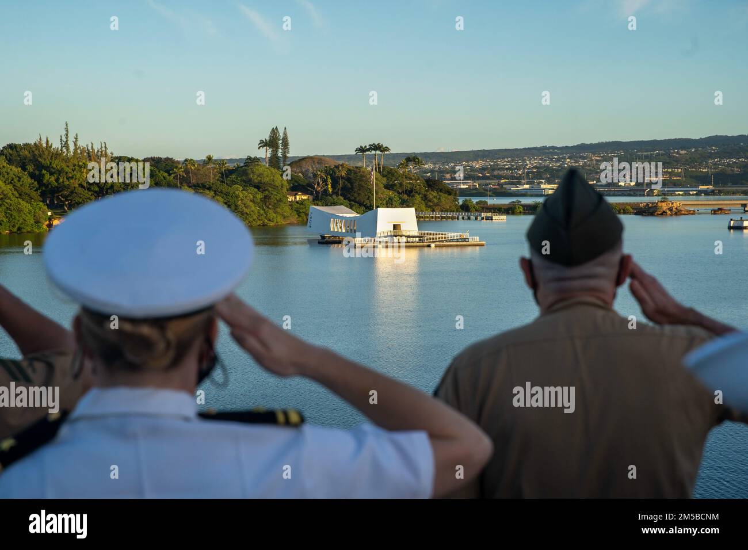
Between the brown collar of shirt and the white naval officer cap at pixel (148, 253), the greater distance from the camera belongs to the brown collar of shirt.
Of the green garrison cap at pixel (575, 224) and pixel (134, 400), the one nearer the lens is pixel (134, 400).
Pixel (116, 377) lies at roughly 1.6 m from the camera.
